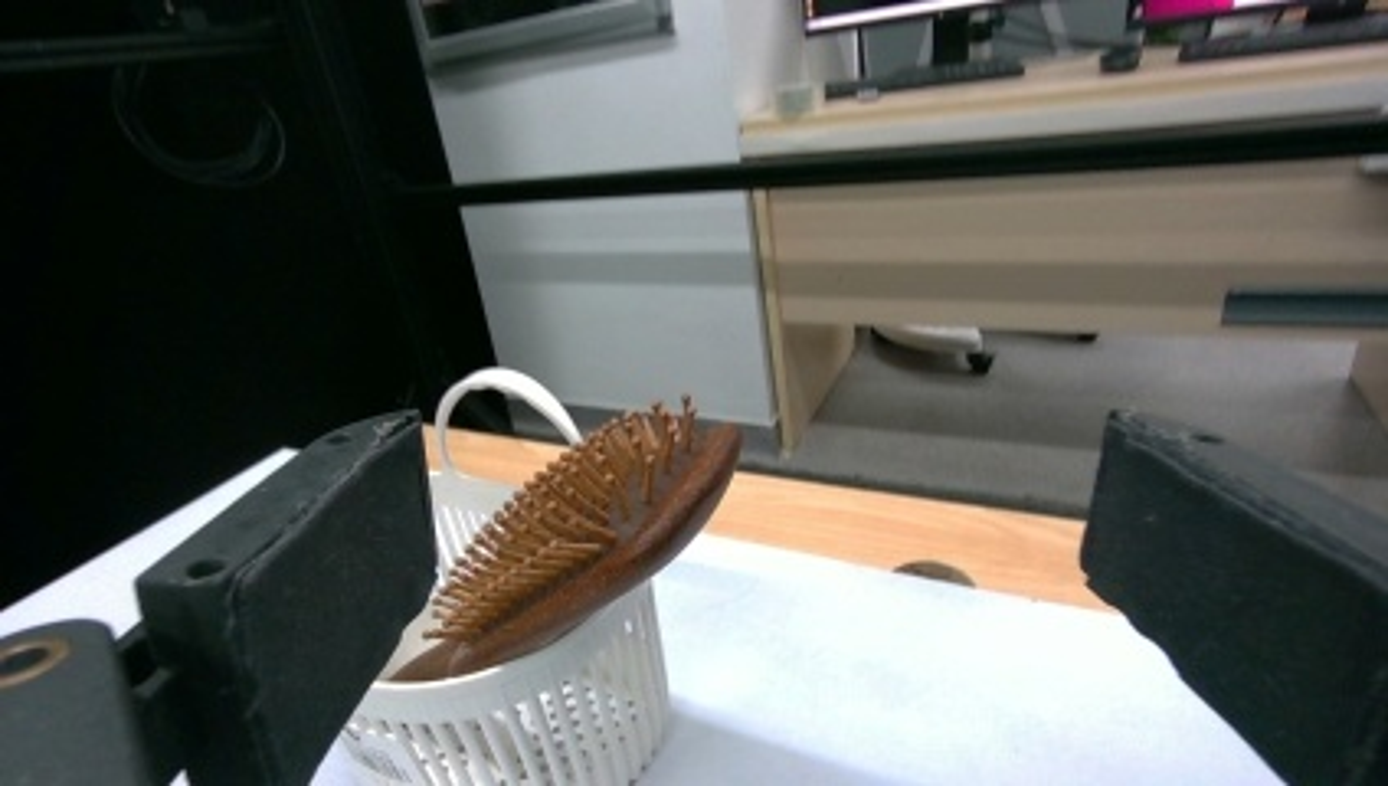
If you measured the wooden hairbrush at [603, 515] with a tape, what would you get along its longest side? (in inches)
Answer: Roughly 5.3 inches at its longest.
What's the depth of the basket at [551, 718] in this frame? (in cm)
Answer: 24.9 centimetres.
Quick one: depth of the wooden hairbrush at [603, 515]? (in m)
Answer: About 0.204 metres from the camera.
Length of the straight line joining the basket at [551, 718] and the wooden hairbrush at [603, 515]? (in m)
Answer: That's roughly 0.094 metres.
